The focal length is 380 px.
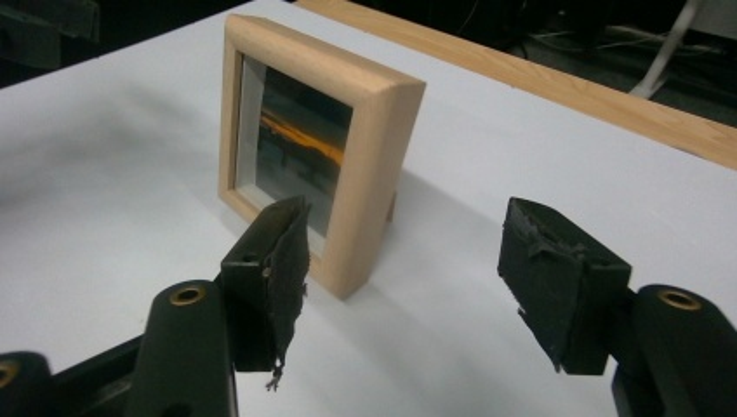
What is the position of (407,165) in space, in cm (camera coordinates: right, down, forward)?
(3.1, -3.3, 29.4)

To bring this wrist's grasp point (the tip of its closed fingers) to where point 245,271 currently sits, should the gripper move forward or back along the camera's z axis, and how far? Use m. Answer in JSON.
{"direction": "back", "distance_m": 0.047}

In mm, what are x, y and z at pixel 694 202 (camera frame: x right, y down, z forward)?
(226, -4, 259)

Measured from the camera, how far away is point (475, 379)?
187mm

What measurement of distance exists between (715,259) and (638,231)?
41mm

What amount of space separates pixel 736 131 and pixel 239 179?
1.405 ft

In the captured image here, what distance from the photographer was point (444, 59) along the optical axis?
44.8 cm

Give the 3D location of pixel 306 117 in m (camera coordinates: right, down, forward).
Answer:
(-0.031, -0.046, 0.193)

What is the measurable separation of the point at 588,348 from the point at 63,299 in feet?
0.901

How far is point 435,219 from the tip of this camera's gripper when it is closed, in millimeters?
150

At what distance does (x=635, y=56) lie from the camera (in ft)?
5.323

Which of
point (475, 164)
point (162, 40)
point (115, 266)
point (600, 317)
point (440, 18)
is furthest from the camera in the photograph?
point (440, 18)

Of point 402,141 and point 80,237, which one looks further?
point 80,237

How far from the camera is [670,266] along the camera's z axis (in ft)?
0.741

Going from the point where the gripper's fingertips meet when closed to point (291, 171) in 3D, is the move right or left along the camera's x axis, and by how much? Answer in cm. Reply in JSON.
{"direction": "left", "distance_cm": 5.2}

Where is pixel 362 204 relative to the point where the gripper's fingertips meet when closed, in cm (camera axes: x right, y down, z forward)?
(-1.1, -0.8, 6.8)

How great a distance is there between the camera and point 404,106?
163 mm

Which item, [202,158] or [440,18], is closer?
[202,158]

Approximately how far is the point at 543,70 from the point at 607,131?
0.464ft

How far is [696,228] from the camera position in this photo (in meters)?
0.244

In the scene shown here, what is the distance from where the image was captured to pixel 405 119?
0.169 meters

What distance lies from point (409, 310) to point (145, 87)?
1.187ft

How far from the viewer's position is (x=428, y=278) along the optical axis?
0.743ft

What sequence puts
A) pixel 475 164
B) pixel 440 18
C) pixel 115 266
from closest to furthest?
pixel 115 266, pixel 475 164, pixel 440 18

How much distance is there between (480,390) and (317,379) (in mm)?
81

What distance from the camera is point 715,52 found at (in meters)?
1.583
